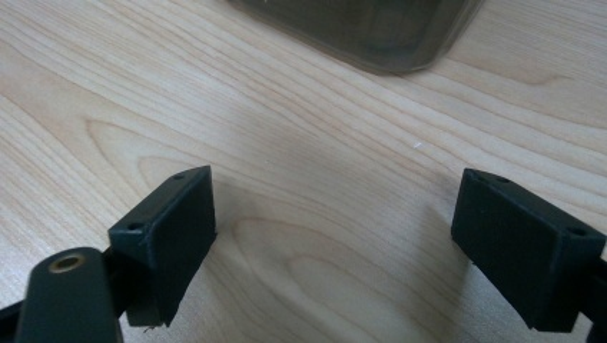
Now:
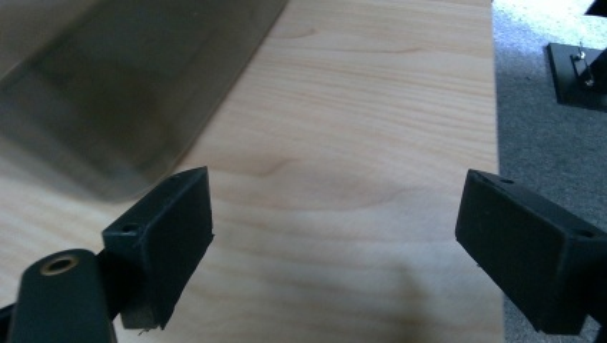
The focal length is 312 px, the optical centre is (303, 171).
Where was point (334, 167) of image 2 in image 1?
out of view
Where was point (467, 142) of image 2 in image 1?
out of view
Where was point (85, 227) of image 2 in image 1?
[353, 89]
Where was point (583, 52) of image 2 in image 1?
out of view
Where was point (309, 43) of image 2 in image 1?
out of view
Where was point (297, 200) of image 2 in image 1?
[575, 115]
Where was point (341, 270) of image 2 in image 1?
out of view
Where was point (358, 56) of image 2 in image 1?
out of view
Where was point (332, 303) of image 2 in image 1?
out of view
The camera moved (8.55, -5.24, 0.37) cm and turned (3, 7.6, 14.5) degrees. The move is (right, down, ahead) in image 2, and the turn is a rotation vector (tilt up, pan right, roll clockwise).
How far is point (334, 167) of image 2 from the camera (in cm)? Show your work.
Same point in image 1: out of view, so can't triangulate
Depth ≈ 14.1 cm
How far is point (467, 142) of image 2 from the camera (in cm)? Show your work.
Same point in image 1: out of view, so can't triangulate
Depth ≈ 14.8 cm
